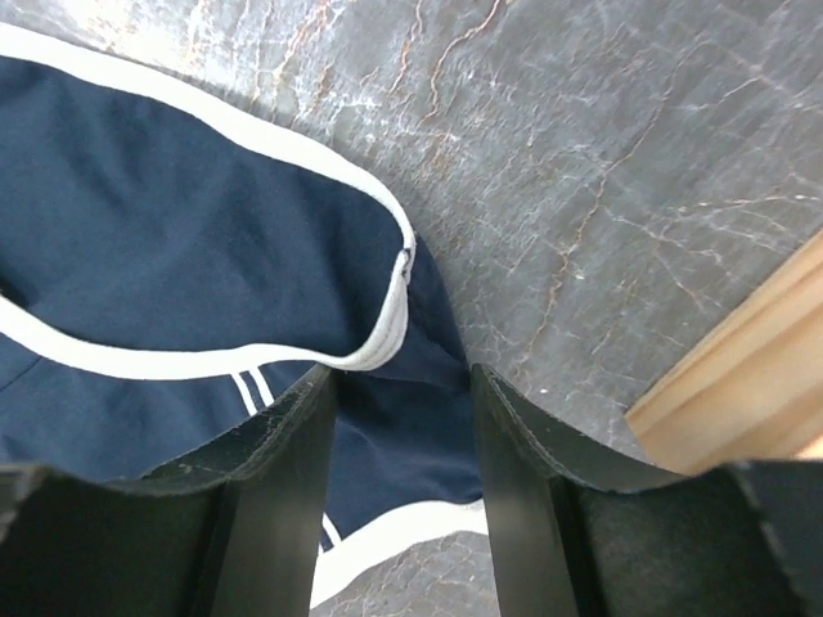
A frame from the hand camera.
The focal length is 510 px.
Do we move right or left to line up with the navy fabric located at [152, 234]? The answer is left.
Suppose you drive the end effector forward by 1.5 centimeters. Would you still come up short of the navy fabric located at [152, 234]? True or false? True
